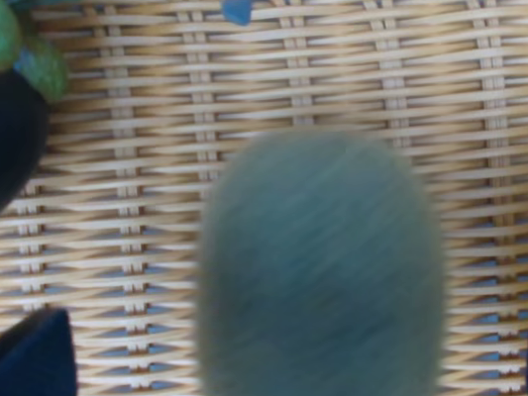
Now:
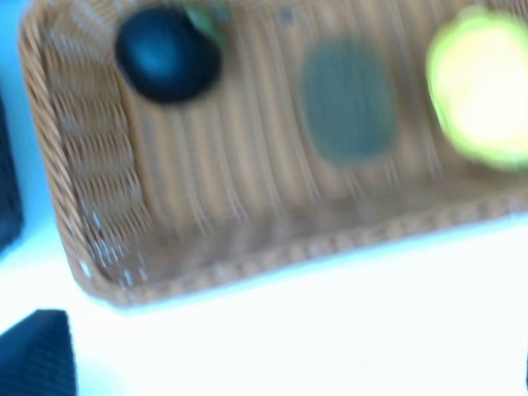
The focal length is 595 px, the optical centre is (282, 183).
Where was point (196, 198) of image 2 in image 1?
hidden
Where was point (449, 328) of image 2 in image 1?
out of view
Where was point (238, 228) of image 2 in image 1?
out of view
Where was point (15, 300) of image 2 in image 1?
out of view
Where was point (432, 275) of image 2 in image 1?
out of view
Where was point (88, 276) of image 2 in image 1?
out of view
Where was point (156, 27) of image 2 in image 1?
out of view
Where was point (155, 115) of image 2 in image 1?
out of view
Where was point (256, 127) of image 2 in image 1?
[178, 259]
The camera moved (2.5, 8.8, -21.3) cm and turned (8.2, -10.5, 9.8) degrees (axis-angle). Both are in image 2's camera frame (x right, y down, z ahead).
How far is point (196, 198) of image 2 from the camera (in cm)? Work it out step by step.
In image 1: hidden, so can't triangulate
Estimated depth ≈ 39.2 cm
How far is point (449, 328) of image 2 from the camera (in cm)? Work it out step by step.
In image 1: out of view, so can't triangulate
Estimated depth ≈ 37.4 cm
